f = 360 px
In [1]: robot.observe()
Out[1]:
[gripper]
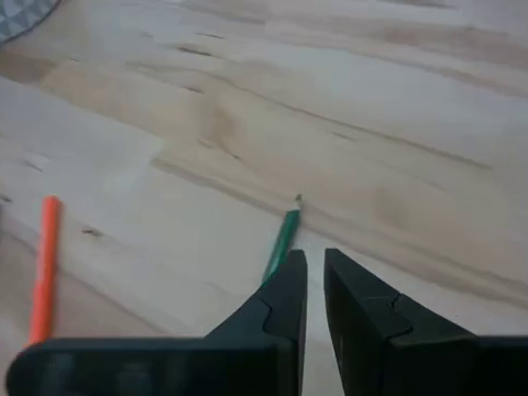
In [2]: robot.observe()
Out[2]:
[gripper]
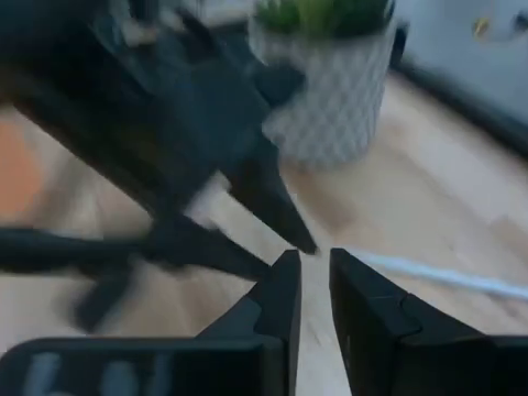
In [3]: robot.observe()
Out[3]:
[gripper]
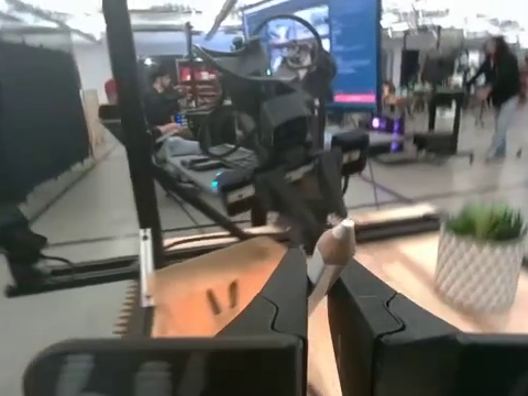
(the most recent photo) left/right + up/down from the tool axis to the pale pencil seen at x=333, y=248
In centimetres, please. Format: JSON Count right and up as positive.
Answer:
{"right_cm": 0.3, "up_cm": 1.4}
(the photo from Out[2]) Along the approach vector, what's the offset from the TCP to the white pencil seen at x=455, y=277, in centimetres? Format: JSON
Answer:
{"estimate_cm": 14.1}
